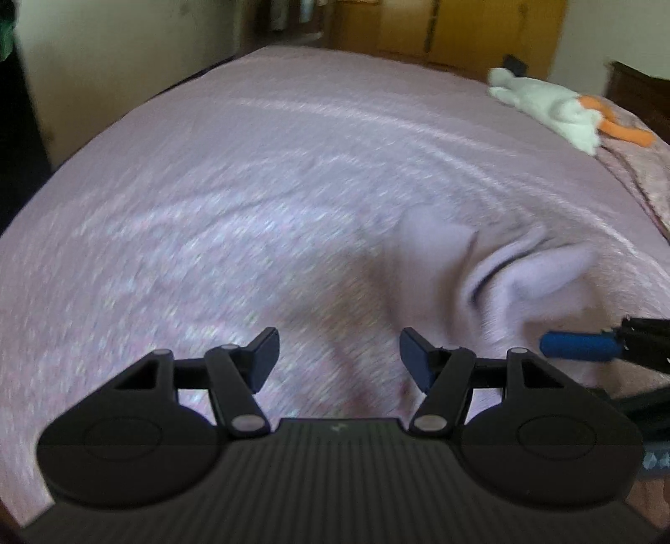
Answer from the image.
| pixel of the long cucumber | Not in this picture. |
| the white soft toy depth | 85.7 centimetres. |
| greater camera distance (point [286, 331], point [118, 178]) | Point [118, 178]. |
